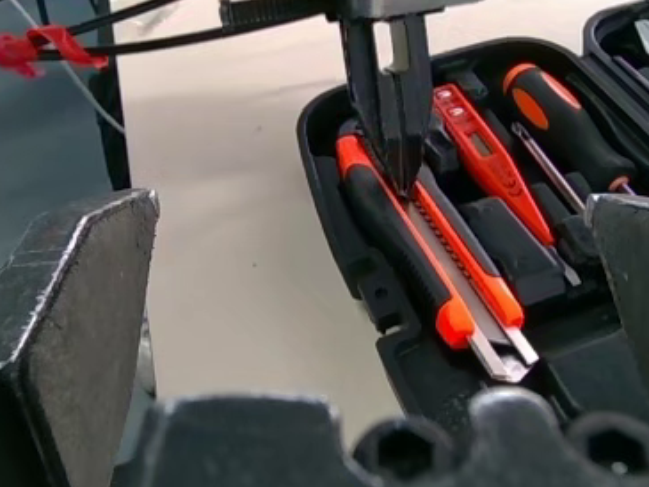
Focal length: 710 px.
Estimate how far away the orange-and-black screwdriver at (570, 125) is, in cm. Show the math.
Real span: about 2.4 cm
Edges: (544, 148), (586, 112)
Span in the image = sqrt((586 - 544)^2 + (148 - 112)^2) = 55 px
Distance from the camera = focal length * real span / span in the image = 710 * 2.4 / 55 = 31.0 cm
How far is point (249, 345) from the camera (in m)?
0.268
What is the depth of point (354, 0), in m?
0.224
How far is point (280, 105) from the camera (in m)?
0.373
